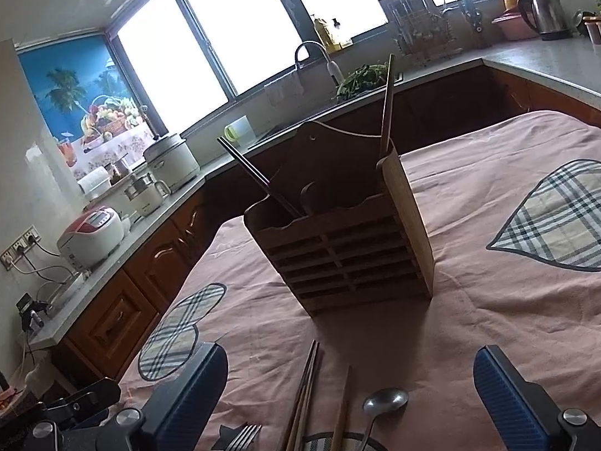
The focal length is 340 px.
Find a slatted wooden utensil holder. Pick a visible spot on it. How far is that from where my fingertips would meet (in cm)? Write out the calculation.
Where the fingertips would meet: pixel (351, 346), depth ≈ 12.9 cm
Slatted wooden utensil holder: pixel (358, 246), depth ≈ 30.6 cm
Forward = object depth − fingertip depth = 30.6 − 12.9 = 17.7 cm
Right of the fingertips ≈ 0.7 cm
Down from the fingertips ≈ -4.2 cm
Straight-line distance = √(forward² + right² + down²) = √(17.7² + 0.7² + (-4.2)²) = 18.2 cm
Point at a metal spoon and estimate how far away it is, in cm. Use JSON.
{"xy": [385, 400], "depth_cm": 24.3}
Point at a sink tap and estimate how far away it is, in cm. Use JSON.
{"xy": [333, 69], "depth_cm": 163.4}
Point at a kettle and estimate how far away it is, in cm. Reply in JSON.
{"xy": [551, 24], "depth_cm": 97.9}
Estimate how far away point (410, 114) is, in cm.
132.2
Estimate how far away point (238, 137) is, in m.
1.810
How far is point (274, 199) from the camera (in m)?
0.356
